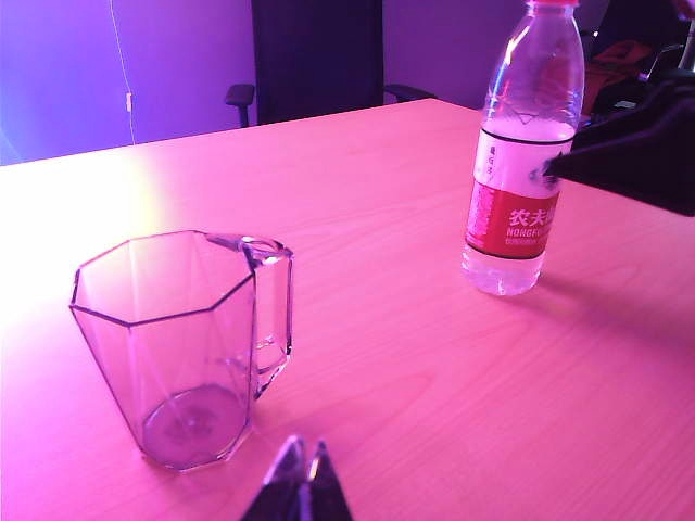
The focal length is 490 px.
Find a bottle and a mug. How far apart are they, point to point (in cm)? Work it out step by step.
Bottle: at (521, 163), depth ≈ 33.5 cm
Mug: at (179, 338), depth ≈ 20.5 cm
Difference across the image ≈ 21.0 cm
Depth difference = 33.5 − 20.5 = 13.0 cm
Distance = √(difference across the image² + depth difference²) = √(21.0² + 13.0²) = 24.7 cm
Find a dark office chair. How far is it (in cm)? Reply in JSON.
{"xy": [316, 55], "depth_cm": 172.3}
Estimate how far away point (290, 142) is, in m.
0.74
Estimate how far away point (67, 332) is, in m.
0.35
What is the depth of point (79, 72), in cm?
160.1
